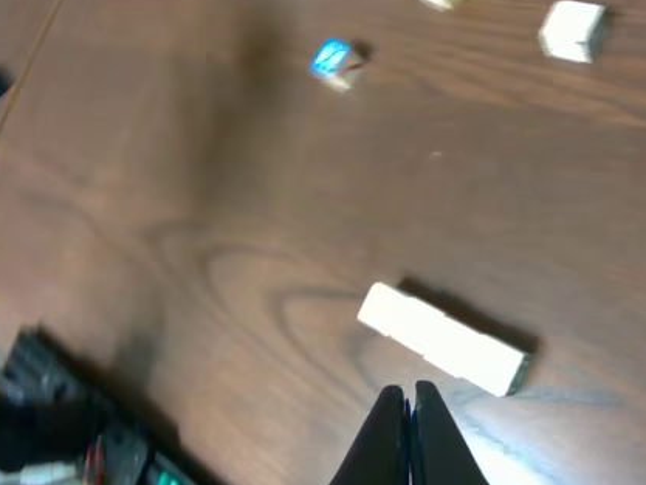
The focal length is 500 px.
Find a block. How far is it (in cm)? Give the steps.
Pixel: (570, 33)
Edge pixels: (543, 26), (603, 35)
Apparent size = √((603 - 543)² + (35 - 26)²) = 61 px
True size ≈ 4.4 cm
Distance from the camera = focal length · true size / apparent size = 500 · 4.4 / 61 = 36.1 cm
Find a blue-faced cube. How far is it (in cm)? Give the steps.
Pixel: (336, 64)
Edge pixels: (319, 51), (357, 76)
Apparent size = √((357 - 319)² + (76 - 51)²) = 45 px
True size ≈ 4.0 cm
Distance from the camera = focal length · true size / apparent size = 500 · 4.0 / 45 = 44.4 cm
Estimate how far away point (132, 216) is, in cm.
58.8
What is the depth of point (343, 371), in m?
0.406
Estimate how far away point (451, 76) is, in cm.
42.7
